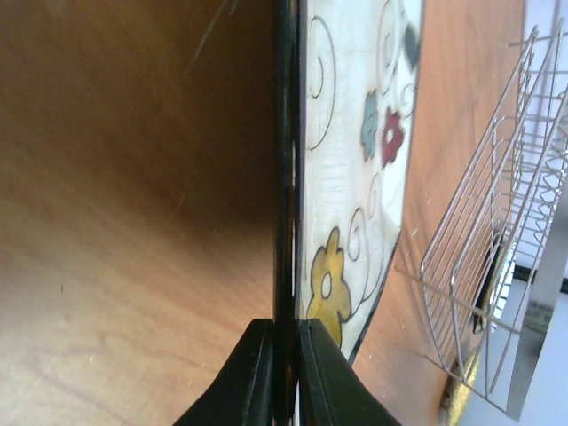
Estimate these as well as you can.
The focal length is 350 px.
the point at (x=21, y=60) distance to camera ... 9 centimeters
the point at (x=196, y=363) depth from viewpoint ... 15 centimeters
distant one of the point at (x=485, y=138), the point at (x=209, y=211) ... the point at (x=485, y=138)
